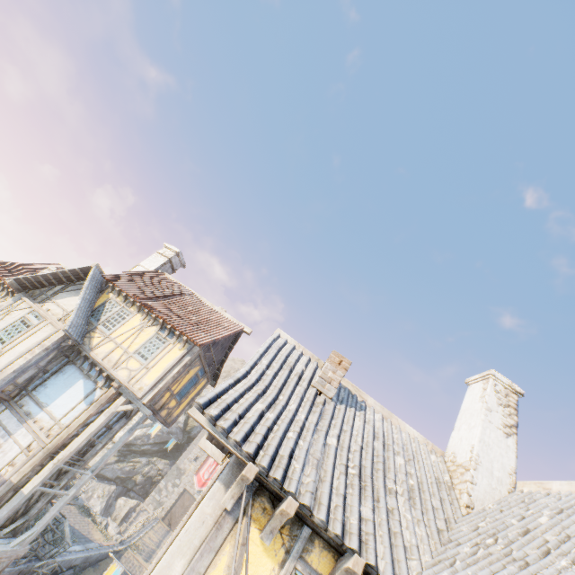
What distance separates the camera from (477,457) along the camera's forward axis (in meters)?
6.08

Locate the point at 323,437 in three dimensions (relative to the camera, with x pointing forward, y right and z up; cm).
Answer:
(504, 64, -264)

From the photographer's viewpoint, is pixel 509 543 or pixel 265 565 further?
pixel 509 543

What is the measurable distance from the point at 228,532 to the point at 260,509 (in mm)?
473

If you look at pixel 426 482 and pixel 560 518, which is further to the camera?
pixel 426 482

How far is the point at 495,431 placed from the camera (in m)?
6.54

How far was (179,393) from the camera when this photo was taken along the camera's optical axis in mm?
13594

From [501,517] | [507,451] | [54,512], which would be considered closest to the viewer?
[501,517]

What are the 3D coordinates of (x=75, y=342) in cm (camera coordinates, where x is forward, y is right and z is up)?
(1248, -923, -240)

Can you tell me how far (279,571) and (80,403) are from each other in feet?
38.2

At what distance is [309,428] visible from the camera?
200 inches

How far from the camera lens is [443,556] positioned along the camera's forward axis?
4.11m

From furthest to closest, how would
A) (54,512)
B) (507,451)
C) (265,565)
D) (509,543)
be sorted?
(54,512) > (507,451) > (509,543) > (265,565)

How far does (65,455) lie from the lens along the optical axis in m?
10.4

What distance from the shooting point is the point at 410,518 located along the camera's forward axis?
180 inches

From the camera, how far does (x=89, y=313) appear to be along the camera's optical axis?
44.4 ft

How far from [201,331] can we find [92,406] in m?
5.09

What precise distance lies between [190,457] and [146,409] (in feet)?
115

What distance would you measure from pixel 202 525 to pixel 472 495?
5.20 metres

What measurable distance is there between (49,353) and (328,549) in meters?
13.4

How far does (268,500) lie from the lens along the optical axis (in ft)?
13.2

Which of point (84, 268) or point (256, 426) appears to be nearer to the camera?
point (256, 426)

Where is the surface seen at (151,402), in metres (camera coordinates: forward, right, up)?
(11.78, -5.58, -4.69)
